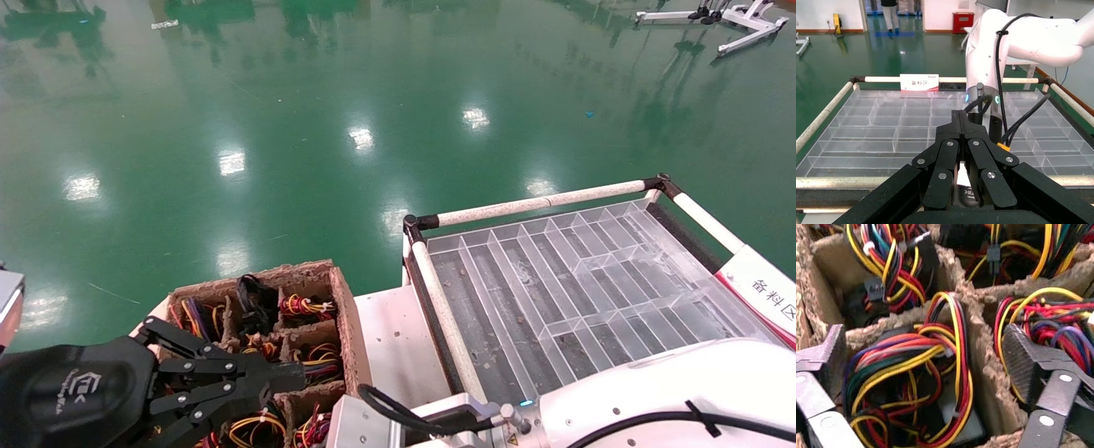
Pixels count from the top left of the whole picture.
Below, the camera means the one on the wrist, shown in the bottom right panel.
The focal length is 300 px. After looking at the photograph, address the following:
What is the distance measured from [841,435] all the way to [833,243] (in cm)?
17.0

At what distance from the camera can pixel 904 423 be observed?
0.598 feet

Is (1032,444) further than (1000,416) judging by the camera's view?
No

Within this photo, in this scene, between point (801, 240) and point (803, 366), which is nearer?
point (803, 366)

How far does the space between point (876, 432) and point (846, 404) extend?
2.5cm

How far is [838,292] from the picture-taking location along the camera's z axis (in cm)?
24.4

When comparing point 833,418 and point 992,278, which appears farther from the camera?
point 992,278

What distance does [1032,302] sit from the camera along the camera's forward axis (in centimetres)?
16.2

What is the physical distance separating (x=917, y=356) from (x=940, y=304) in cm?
3.9

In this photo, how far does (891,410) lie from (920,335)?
5.0cm

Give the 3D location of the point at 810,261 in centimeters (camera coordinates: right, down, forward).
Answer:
(-9.6, -5.3, 20.0)

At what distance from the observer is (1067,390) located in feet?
0.347

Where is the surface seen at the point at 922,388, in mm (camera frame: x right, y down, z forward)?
(-15, 33, 190)

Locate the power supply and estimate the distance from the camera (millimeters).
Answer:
[914, 383], 186 millimeters

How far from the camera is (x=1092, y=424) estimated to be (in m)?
0.107

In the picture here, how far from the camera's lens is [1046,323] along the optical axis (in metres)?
0.150

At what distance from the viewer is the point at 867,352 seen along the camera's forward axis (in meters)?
0.154

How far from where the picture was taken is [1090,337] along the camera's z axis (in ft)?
0.480
